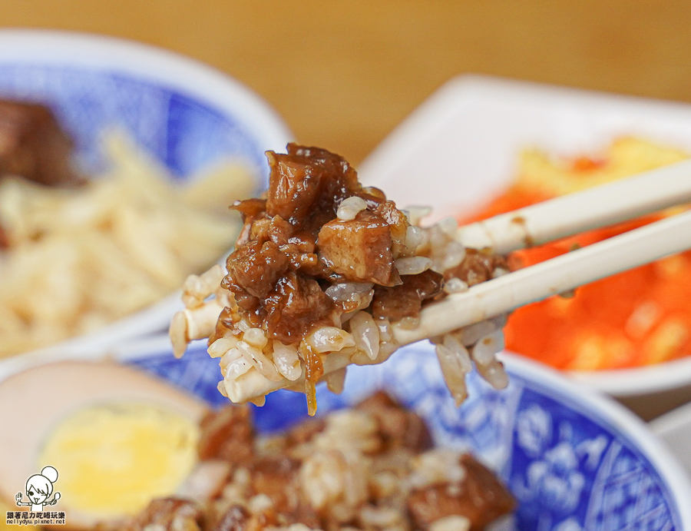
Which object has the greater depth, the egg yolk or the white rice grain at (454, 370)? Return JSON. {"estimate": "egg yolk"}
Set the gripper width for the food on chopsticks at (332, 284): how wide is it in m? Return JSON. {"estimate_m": 0.044}
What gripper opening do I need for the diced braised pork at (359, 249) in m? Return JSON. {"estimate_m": 0.012}
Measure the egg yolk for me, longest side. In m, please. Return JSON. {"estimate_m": 0.028}
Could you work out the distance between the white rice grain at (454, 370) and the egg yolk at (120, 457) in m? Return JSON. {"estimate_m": 0.067}
